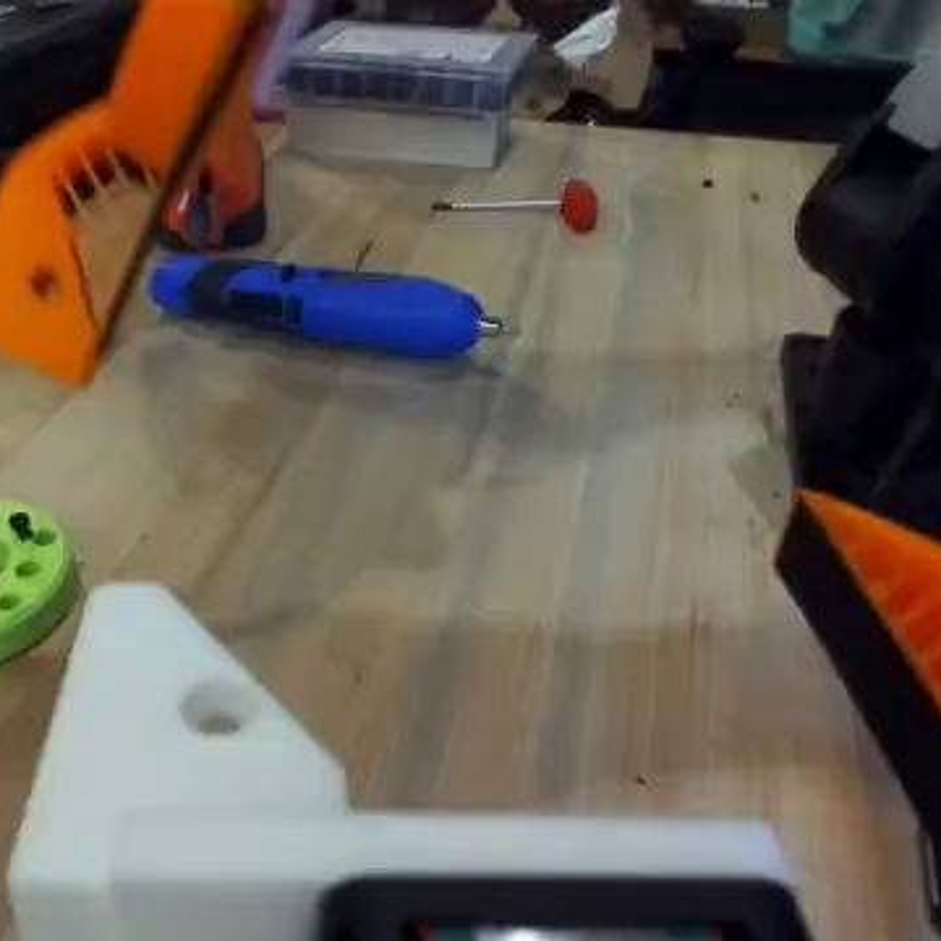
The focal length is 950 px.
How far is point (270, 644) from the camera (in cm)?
38.4
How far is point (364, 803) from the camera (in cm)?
32.6
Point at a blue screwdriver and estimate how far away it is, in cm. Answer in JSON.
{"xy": [401, 314], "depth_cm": 53.5}
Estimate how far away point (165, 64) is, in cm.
23.6
